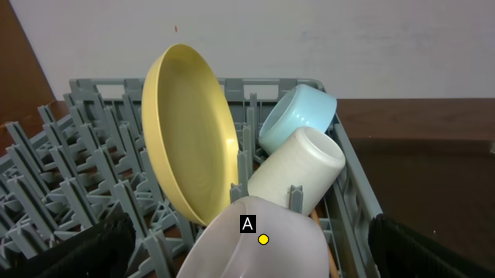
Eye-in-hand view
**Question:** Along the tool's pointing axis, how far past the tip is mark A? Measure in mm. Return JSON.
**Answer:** {"estimate_mm": 26}

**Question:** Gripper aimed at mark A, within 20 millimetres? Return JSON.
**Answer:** {"estimate": false}

